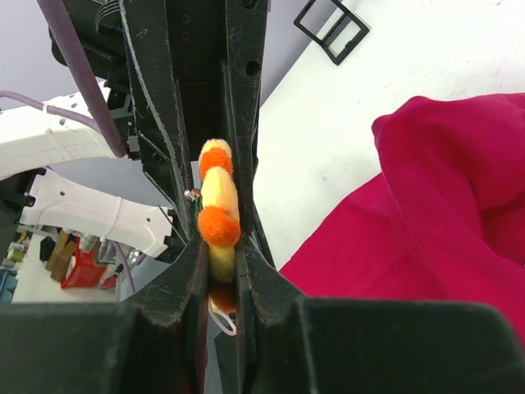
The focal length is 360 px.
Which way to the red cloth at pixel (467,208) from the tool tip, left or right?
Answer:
Right.
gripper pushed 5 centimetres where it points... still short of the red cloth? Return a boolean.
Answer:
True
